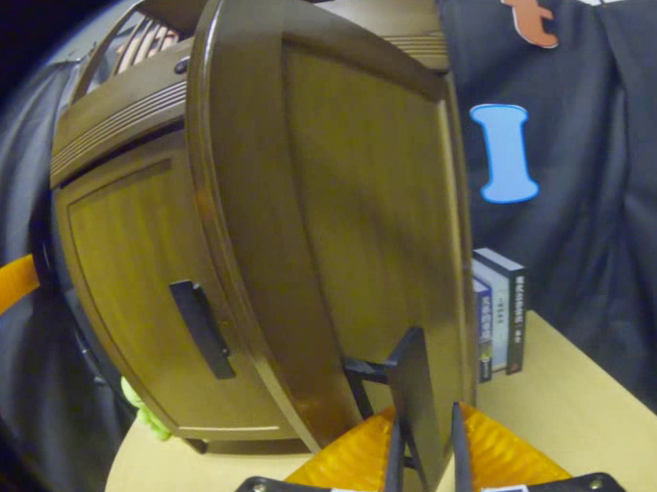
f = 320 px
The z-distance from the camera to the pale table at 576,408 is 14.2 in.
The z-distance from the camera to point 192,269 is 13.0 in.
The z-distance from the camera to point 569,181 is 26.1 in.
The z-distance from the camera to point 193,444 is 18.4 in.
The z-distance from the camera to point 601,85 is 20.9 in.
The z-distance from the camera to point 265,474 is 17.0 in.
